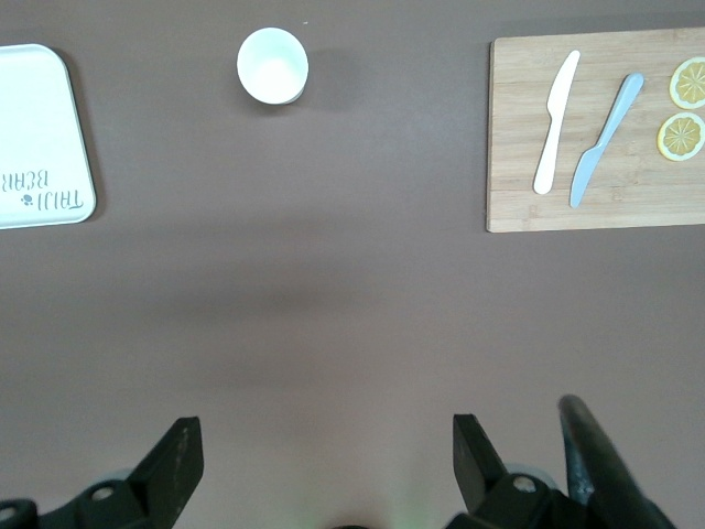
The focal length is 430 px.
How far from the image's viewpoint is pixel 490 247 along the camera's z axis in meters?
0.581

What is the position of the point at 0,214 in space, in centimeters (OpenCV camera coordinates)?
(-47.9, -7.0, 57.0)

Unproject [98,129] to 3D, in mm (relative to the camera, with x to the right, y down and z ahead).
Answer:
(-334, -178, 549)

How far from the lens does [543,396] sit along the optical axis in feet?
2.069

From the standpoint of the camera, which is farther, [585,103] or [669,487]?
[669,487]

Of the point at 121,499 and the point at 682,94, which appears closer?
the point at 121,499

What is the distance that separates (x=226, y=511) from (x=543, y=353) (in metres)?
0.554

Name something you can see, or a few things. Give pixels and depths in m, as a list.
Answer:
- wooden cutting board (519, 165): 0.547 m
- tray (39, 99): 0.538 m

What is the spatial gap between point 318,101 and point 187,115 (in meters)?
0.170

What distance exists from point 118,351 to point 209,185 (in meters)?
0.281

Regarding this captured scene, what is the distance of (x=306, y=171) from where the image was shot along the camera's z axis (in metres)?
0.560

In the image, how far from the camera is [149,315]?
0.605m

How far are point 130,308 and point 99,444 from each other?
0.768 feet

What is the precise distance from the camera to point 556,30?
1.706 ft

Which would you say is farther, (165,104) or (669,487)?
(669,487)

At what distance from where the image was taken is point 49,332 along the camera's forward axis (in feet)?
2.004

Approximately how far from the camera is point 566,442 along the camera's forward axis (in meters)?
0.119

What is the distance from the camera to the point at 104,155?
55.6 cm
